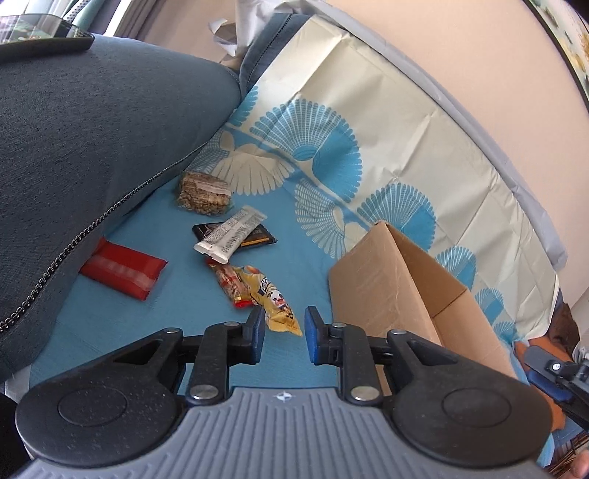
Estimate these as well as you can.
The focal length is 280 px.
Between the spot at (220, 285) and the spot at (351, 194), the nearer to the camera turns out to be the spot at (220, 285).
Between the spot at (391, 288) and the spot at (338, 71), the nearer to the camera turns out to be the spot at (391, 288).
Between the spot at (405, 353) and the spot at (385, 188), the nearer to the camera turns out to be the spot at (405, 353).
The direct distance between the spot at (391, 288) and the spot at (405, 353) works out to twenty-three centimetres.
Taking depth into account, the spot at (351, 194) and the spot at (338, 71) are twenty-nine centimetres apart.
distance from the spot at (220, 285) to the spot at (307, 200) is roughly thirty-two centimetres
